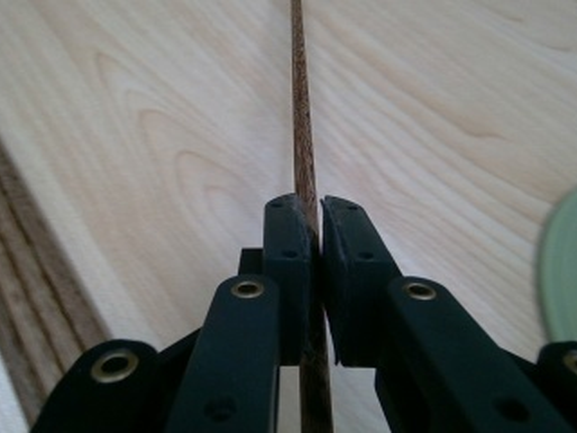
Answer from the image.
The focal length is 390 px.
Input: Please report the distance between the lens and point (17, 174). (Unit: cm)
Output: 15.0 cm.
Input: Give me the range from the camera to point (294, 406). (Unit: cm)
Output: 9.8 cm.
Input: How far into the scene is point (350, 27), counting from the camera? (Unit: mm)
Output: 221 mm.
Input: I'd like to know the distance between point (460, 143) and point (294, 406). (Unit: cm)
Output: 14.2 cm.
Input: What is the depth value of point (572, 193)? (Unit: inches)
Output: 6.7 in.
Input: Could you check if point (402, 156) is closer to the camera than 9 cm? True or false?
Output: False.
